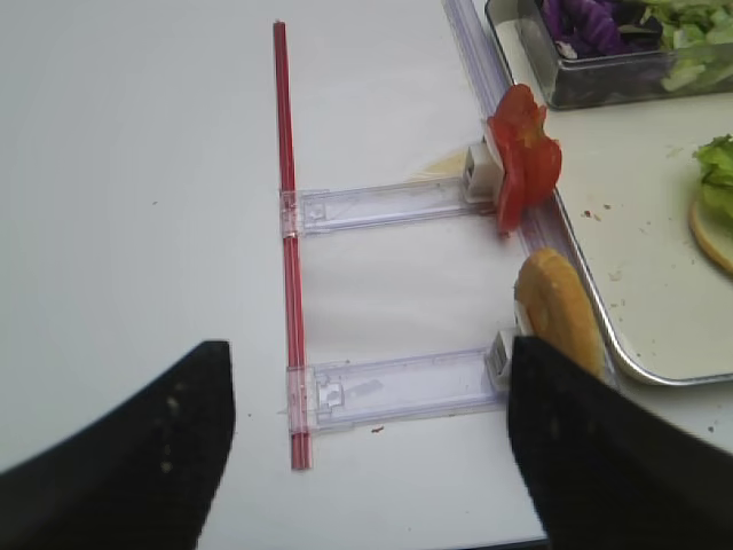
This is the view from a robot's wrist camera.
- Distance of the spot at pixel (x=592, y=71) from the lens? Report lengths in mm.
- 413 millimetres
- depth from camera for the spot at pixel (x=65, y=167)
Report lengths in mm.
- 430 millimetres
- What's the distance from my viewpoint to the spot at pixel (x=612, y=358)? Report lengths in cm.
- 32.4 centimetres
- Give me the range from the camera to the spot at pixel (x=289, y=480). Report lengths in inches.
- 12.0 inches
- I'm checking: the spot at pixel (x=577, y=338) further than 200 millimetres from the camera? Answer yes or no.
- yes
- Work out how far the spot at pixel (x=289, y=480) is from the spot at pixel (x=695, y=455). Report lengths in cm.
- 26.4 centimetres
